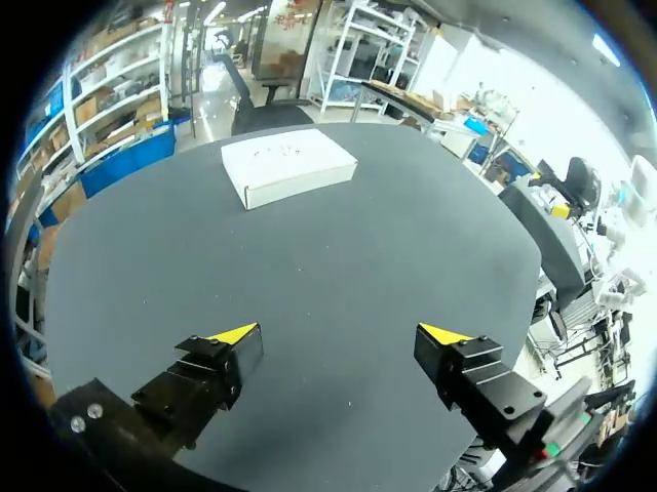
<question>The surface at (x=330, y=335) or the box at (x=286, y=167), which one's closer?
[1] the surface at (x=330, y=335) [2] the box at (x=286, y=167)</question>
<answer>1</answer>
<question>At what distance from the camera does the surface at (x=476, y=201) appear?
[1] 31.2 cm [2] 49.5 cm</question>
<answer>2</answer>
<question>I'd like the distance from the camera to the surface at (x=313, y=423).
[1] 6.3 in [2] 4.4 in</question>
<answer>1</answer>
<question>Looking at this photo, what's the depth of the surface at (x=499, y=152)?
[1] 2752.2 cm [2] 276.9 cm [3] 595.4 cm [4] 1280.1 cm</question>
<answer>2</answer>
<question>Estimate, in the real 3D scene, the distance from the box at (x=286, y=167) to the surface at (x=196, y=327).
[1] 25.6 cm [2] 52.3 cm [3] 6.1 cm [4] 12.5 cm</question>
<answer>1</answer>
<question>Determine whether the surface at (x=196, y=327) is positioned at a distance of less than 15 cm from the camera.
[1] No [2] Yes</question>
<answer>1</answer>
